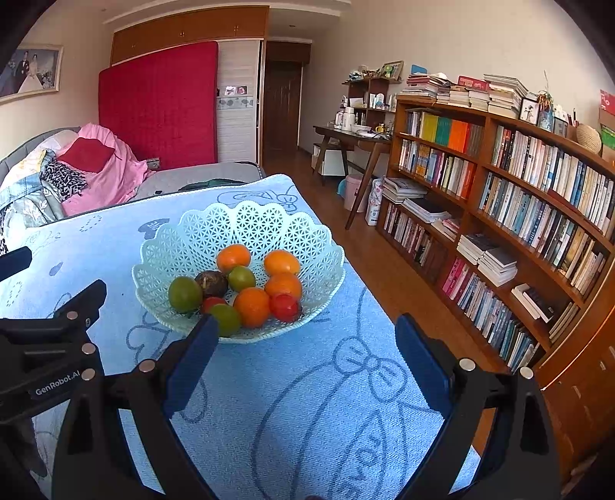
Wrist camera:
From the camera's point of view, how much farther is the surface at [338, 309] than the surface at [207, 323], in cm? Round it. Answer in a sentence.
Answer: The front-to-back separation from the surface at [207, 323] back to the surface at [338, 309] is 15 centimetres.
How far back from the lens is the surface at [217, 418], in cm? Round it. Answer in a sentence.
Answer: In this image, the depth of the surface at [217, 418] is roughly 14 centimetres.
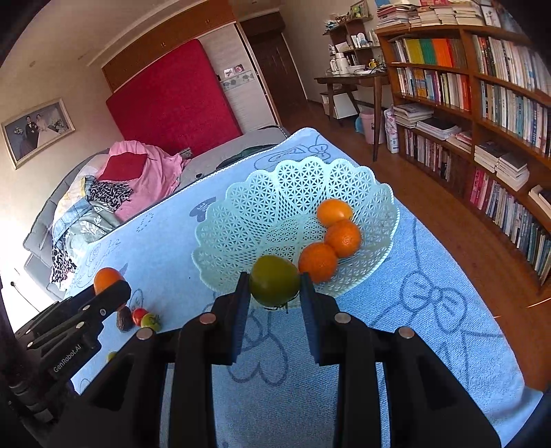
How far back from the lens is the surface at [209, 332], in cm? Round it. Answer in a sentence.
Answer: In this image, the depth of the surface at [209, 332] is roughly 7 centimetres.
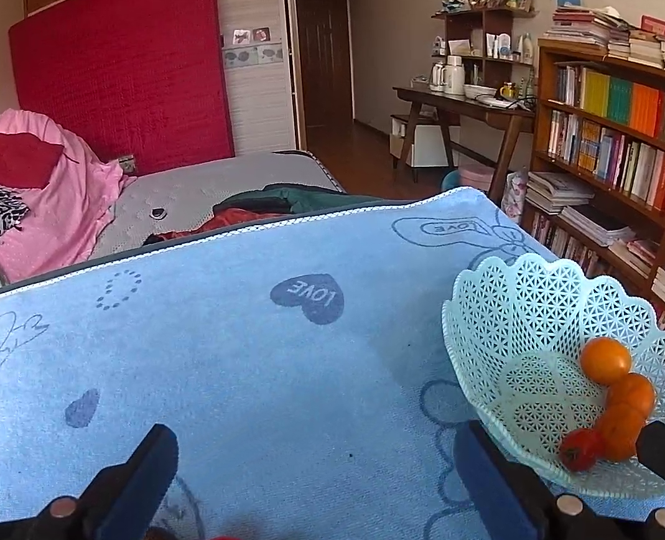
How far back from the lens is the surface at [261, 504], in cm? Round it. Answer in a sentence.
Answer: In this image, the depth of the surface at [261, 504] is roughly 18 centimetres.
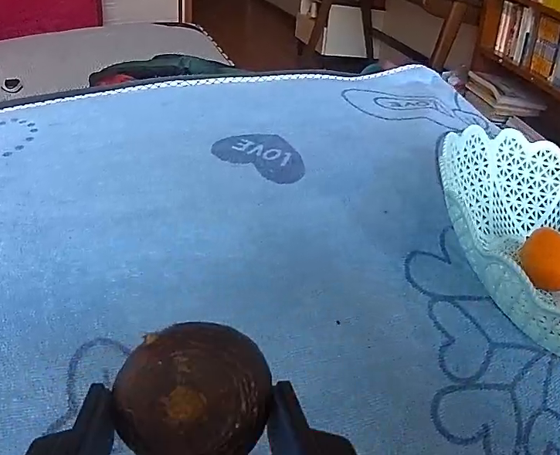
How far back from the lens is the surface at [7, 371], in cm? Round it. Answer in a sentence.
Answer: In this image, the depth of the surface at [7, 371] is roughly 18 centimetres.
